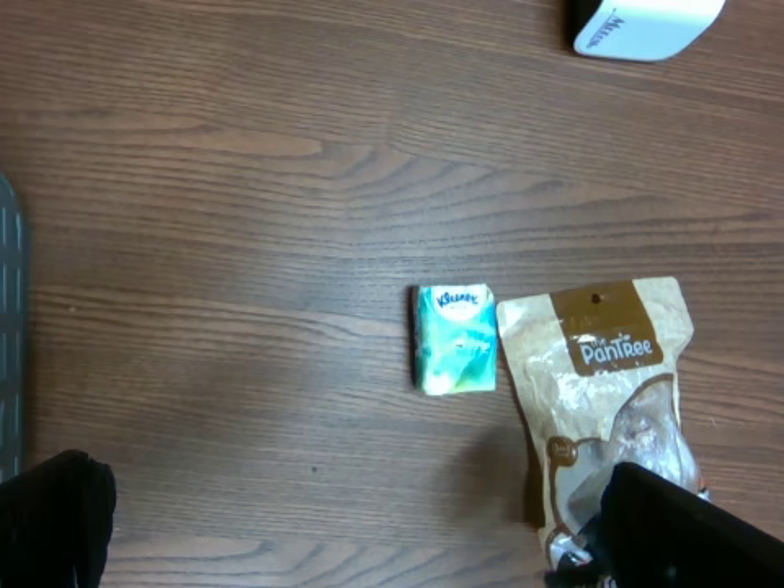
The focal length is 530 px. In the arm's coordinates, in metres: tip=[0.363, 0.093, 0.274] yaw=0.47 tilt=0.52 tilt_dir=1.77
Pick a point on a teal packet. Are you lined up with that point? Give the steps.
Teal packet: pixel (456, 327)
Going straight down, the gripper lands at: (288, 360)
Offset right in the picture: about 0.110 m
Offset up in the picture: about 0.025 m
Picture right, in the arm's axes = (cos(yaw), sin(yaw)) = (cos(0.47), sin(0.47)) = (0.892, 0.453)
Picture up, in the arm's axes = (-sin(yaw), cos(yaw)) = (-0.453, 0.892)
Move = offset right * picture right + offset up * picture up = 0.110 * (0.892, 0.453) + 0.025 * (-0.453, 0.892) = (0.087, 0.072) m
Goal = tip + move = (0.363, 0.093) + (0.087, 0.072) = (0.450, 0.165) m
Length of the move = sqrt(0.087^2 + 0.072^2) = 0.113 m
Lined up (within 0.02 m)? 0.113 >= 0.02, so no
